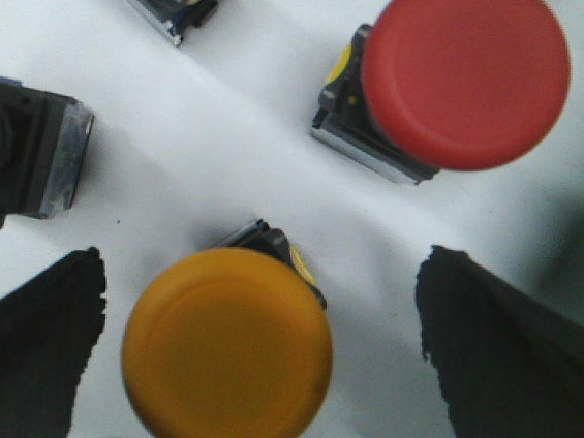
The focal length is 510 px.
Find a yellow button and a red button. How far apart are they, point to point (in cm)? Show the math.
Yellow button: at (226, 345), depth ~ 9.1 cm
Red button: at (465, 68), depth ~ 9.4 cm
Gap across the image ~ 6.7 cm
Depth gap = 9.4 - 9.1 = 0.3 cm
Distance = sqrt(gap across the image**2 + depth gap**2) = sqrt(6.7**2 + 0.3**2) = 6.7 cm
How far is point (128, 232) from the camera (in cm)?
16.7
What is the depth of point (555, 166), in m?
0.170
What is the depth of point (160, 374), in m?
0.090
